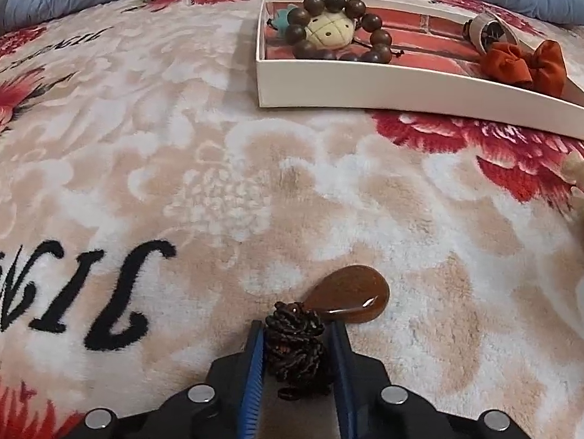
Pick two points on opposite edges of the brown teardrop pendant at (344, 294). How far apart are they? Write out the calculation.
Real span ≈ 3.4 cm
Edges: (305, 294), (389, 294)
Span in pixels = 389 - 305 = 84 px
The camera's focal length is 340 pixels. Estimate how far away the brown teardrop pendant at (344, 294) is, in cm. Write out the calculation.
Distance from the camera = focal length × real span / span in pixels = 340 × 3.4 / 84 = 13.8 cm
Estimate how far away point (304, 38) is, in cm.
24.4
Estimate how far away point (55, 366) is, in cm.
11.0
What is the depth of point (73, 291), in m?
0.132
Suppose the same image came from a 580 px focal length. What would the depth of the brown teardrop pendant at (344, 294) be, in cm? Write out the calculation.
Distance from the camera = focal length × real span / span in pixels = 580 × 3.4 / 84 = 23.5 cm
